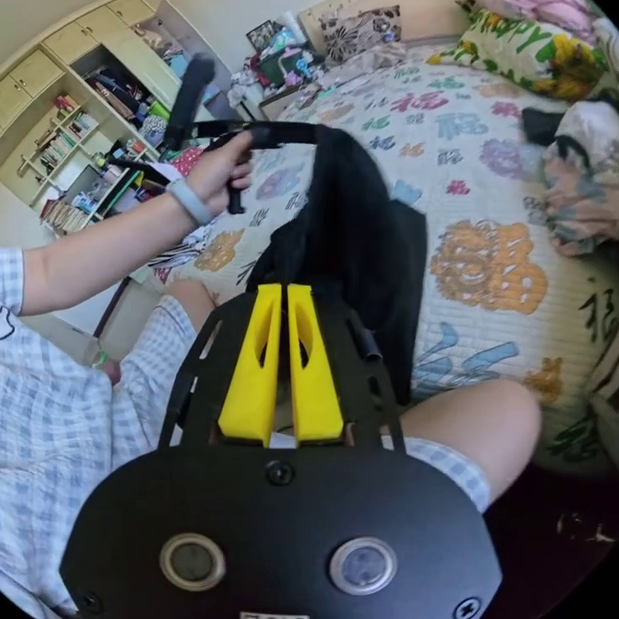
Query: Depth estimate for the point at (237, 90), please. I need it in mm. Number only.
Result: 1425
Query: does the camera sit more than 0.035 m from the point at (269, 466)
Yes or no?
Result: yes
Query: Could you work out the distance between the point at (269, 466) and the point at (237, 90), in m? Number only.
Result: 2.440
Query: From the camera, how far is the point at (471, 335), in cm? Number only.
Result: 24.9
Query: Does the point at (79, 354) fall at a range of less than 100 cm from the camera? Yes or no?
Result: no
